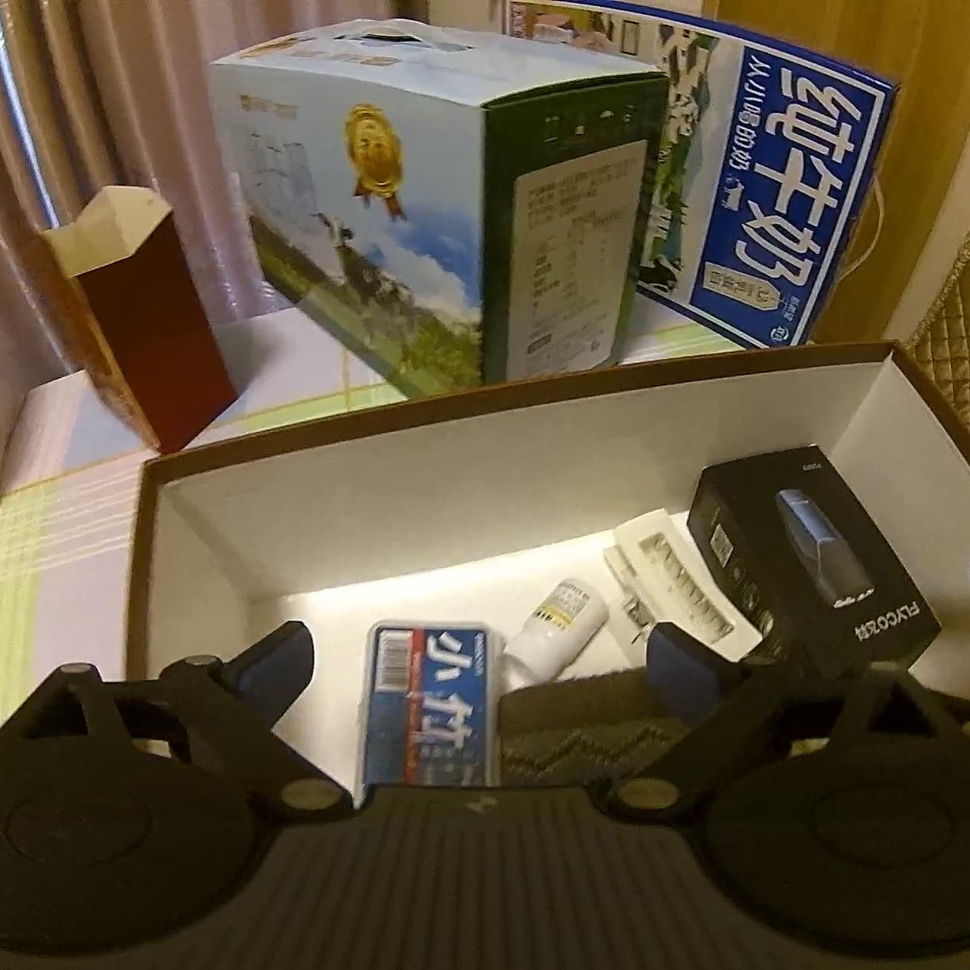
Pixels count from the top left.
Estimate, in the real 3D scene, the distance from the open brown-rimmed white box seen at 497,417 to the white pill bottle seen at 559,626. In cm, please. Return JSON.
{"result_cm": 8.9}
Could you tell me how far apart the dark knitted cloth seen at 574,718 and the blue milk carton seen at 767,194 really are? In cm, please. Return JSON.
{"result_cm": 30.1}
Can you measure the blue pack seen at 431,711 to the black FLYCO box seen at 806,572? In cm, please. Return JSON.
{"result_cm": 15.9}
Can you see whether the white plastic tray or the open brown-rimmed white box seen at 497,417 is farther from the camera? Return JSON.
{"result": "white plastic tray"}
